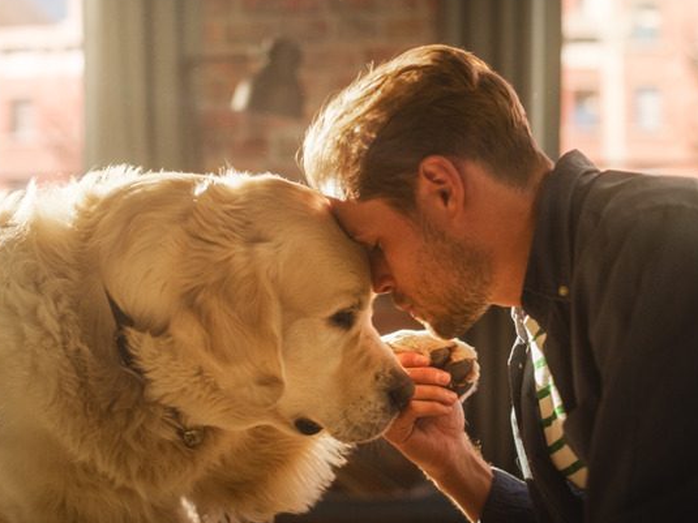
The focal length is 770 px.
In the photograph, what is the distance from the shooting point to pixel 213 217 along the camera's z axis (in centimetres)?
122

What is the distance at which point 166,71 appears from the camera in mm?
2881

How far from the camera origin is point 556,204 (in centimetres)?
112

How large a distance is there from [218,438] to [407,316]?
62.2 inches

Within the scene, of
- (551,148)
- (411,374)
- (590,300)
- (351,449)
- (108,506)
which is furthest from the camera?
(551,148)

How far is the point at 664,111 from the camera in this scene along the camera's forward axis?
2995mm

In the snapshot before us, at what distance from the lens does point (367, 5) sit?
2869 mm

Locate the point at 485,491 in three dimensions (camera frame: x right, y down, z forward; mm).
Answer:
(270, 452, 1500)

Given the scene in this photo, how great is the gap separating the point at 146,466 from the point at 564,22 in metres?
2.43

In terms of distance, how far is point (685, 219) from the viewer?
886 millimetres

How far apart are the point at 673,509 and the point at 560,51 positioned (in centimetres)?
235

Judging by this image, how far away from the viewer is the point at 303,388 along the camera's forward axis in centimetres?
130

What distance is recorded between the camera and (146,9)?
287 centimetres

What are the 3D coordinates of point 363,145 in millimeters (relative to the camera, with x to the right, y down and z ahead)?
(24, -190, 1258)

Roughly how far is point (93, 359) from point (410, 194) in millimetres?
542

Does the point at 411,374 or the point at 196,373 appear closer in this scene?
the point at 196,373

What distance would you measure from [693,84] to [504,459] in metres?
1.64

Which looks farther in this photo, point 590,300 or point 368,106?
point 368,106

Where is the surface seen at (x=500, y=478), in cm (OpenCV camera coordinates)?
(30, 43, 151)

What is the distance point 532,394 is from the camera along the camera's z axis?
1327 millimetres

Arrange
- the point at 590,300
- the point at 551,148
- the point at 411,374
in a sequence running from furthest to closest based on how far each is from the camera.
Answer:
the point at 551,148 → the point at 411,374 → the point at 590,300

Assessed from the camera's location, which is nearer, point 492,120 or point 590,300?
point 590,300

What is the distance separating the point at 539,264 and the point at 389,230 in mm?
276
